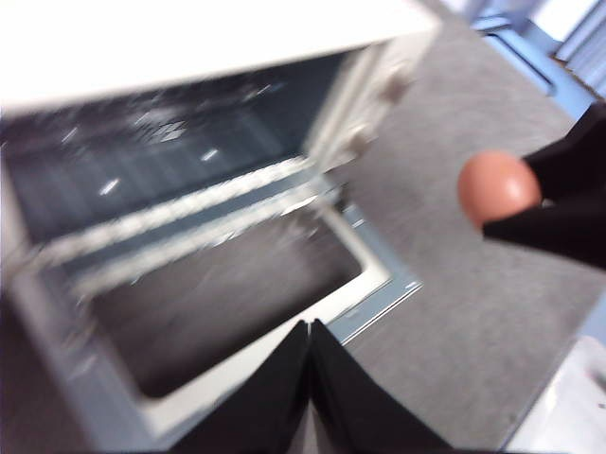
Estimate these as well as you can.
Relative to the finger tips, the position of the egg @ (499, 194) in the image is higher.
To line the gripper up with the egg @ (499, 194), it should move 10 cm to the right and 1 cm up.
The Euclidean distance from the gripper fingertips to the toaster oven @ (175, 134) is 36 cm.
